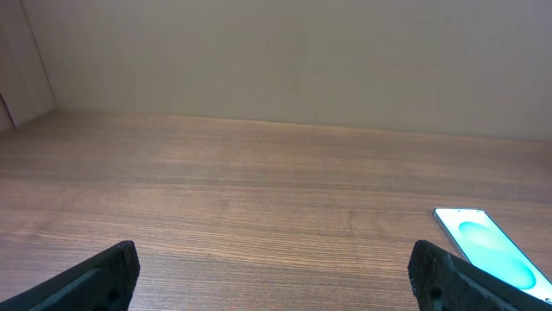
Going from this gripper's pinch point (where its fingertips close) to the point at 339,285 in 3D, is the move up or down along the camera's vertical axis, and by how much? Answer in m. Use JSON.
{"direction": "down", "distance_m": 0.096}

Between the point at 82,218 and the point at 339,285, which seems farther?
the point at 82,218

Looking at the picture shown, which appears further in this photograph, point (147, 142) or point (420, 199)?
point (147, 142)

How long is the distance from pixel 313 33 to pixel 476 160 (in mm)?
391

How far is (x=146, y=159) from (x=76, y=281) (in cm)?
43.9

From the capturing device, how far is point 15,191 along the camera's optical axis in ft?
1.25

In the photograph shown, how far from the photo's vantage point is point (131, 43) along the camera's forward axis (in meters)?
0.57

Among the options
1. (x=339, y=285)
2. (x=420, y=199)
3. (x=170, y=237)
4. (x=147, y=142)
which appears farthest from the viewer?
(x=147, y=142)

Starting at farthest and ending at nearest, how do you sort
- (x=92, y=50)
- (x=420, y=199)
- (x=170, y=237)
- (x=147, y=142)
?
1. (x=92, y=50)
2. (x=147, y=142)
3. (x=420, y=199)
4. (x=170, y=237)

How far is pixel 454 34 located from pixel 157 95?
619 millimetres

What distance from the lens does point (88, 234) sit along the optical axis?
12.64 inches

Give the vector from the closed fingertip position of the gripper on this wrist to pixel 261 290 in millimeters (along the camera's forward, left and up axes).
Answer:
(177, 14, -97)

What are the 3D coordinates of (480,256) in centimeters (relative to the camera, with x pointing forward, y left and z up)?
(31.0, -22.9, -11.2)

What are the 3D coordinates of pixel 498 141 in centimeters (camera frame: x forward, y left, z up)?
(59.8, -47.9, 3.3)

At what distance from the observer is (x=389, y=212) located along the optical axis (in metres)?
0.38

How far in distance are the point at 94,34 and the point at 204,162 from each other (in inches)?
14.79

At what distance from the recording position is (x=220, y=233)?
13.12 inches

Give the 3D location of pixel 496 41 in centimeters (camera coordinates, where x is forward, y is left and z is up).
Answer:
(52.3, -41.6, 21.8)

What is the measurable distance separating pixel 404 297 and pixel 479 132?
513mm

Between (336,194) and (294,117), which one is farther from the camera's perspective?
(294,117)

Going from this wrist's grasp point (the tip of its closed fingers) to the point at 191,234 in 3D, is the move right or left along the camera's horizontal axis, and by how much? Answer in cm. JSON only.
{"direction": "left", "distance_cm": 9.9}

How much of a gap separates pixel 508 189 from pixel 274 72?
45.9cm

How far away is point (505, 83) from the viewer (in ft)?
1.84

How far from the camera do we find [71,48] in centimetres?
58.4

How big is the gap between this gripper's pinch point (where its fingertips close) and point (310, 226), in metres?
0.27

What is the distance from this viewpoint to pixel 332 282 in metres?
0.28

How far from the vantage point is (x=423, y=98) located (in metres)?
0.59
